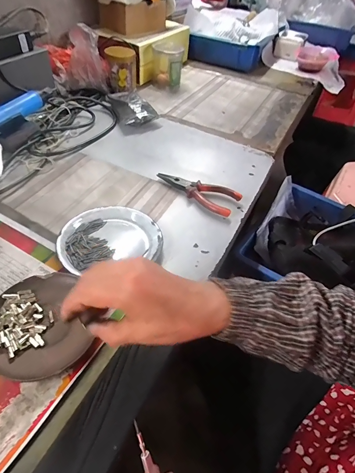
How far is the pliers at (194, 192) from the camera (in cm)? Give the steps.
Edge pixels: (156, 174), (242, 197)
Physical size across the view ≈ 14.8 cm
Size in the image = sqrt((242 - 156)^2 + (197 - 174)^2) = 89 px
Focal length ≈ 280 px
Distance from the camera = focal length * physical size / size in the image = 280 * 14.8 / 89 = 46.6 cm
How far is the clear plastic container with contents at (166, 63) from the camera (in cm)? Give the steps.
Edge pixels: (171, 43), (171, 89)
Physical size across the view ≈ 12.5 cm
Size in the image = 89 - 43 = 46 px
Distance from the camera = focal length * physical size / size in the image = 280 * 12.5 / 46 = 76.1 cm
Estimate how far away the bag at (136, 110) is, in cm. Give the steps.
Edge pixels: (106, 96), (159, 117)
Physical size across the view ≈ 12.7 cm
Size in the image = sqrt((159 - 106)^2 + (117 - 96)^2) = 57 px
Distance from the camera = focal length * physical size / size in the image = 280 * 12.7 / 57 = 62.4 cm
